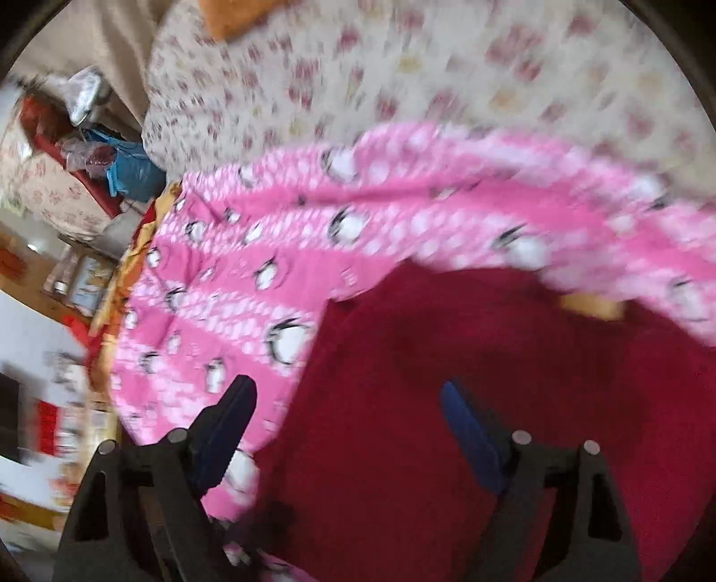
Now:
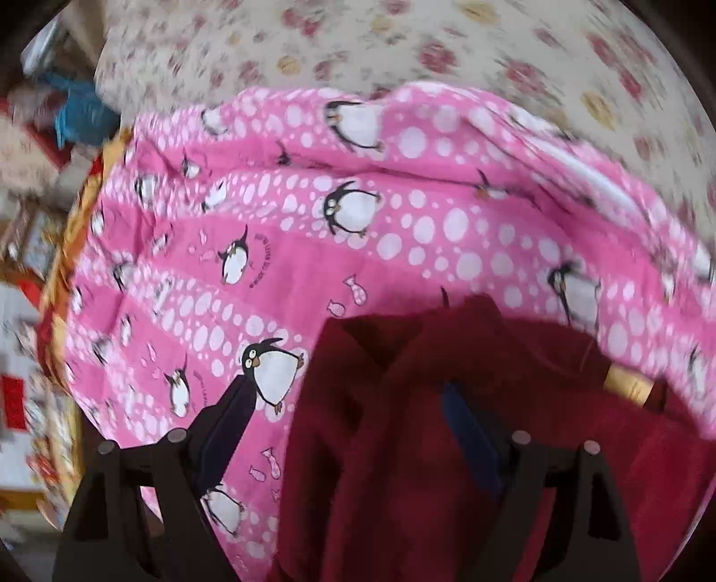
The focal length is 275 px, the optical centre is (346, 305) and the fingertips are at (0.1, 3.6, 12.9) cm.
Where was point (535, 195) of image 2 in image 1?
[477, 186]
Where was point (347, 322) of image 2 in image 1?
[340, 299]
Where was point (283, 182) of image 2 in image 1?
[301, 216]
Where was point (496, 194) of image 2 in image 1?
[445, 194]
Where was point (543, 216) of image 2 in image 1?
[486, 199]
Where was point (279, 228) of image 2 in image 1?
[298, 247]
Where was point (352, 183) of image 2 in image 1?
[348, 208]
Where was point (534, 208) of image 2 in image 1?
[477, 196]
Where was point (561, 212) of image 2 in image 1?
[500, 192]
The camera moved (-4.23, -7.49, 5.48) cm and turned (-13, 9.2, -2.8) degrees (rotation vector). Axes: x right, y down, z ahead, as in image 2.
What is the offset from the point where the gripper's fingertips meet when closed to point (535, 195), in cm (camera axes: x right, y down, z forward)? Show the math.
In image 1: (477, 186)
Lens distortion: too large to triangulate
Depth by eye ≈ 14.8 cm
Right of the camera ≈ 13.3 cm
Down from the camera ≈ -7.8 cm
Offset = (right, down, depth) − fingertips = (13.3, -7.8, 14.8) − (0.1, 3.6, 12.9) = (13.2, -11.4, 1.9) cm
Between the fingers? no
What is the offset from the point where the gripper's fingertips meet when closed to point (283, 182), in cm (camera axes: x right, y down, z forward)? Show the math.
In image 1: (301, 216)
Lens distortion: too large to triangulate
Depth by eye ≈ 24.1 cm
Right of the camera ≈ -6.0 cm
Down from the camera ≈ -11.9 cm
Offset = (right, down, depth) − fingertips = (-6.0, -11.9, 24.1) − (0.1, 3.6, 12.9) = (-6.1, -15.5, 11.2) cm
Between the fingers? no
